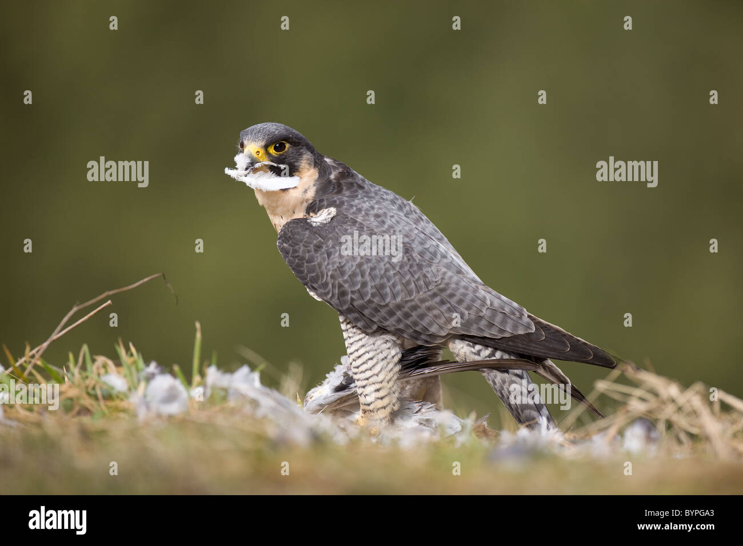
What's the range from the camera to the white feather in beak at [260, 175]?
96.1 cm

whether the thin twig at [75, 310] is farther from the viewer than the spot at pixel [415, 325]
no

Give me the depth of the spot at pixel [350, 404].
96.2 cm

